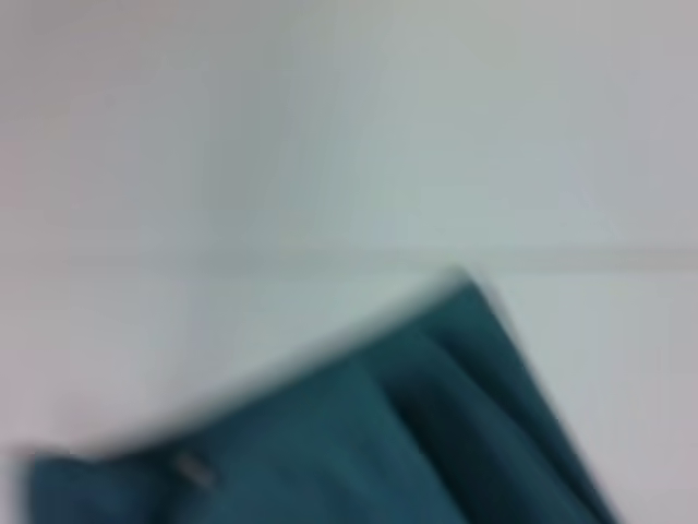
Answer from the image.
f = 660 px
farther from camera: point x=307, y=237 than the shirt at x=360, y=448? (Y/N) Y
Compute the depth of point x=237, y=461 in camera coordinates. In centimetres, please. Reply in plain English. Along the camera's viewing axis, point x=237, y=461 is 38.6 centimetres out.
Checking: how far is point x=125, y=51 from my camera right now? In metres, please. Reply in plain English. Point x=125, y=51 sits 0.644 metres from the camera.
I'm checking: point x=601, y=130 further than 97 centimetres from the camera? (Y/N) N
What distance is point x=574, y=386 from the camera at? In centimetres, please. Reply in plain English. The distance between the lens and point x=574, y=386 is 34.3 centimetres.
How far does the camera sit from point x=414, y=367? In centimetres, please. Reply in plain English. The camera sees point x=414, y=367 at a depth of 37.7 centimetres.
